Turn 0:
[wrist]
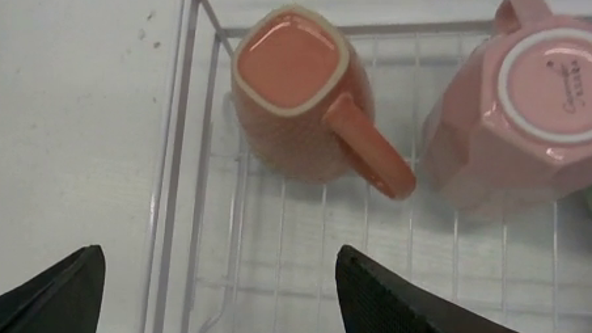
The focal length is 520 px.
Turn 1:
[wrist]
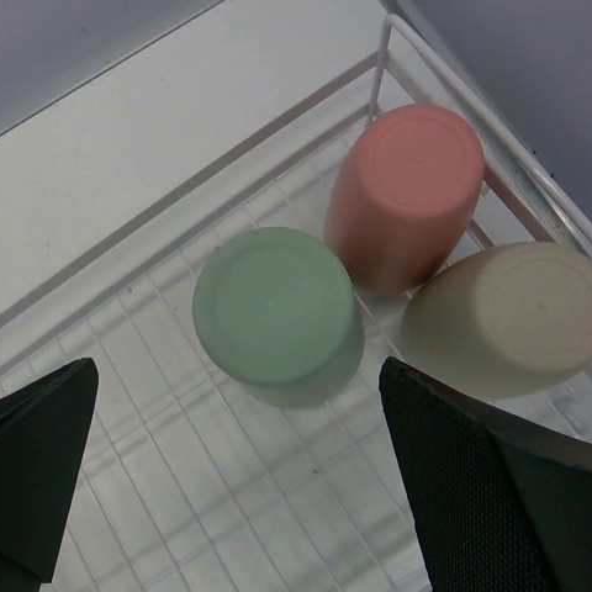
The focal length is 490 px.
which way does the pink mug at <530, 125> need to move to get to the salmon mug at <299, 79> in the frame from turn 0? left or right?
left

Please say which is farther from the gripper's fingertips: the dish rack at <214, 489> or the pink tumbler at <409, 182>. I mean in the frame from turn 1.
dish rack

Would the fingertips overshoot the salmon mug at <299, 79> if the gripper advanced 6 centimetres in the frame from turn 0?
Nope

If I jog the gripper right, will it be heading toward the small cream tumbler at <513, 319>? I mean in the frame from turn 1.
Yep

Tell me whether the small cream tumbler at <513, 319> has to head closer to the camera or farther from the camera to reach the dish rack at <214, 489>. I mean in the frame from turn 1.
farther

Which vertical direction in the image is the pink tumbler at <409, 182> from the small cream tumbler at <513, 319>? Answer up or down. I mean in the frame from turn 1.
up

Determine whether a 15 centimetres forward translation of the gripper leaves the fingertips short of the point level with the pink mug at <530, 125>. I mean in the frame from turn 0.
Nope

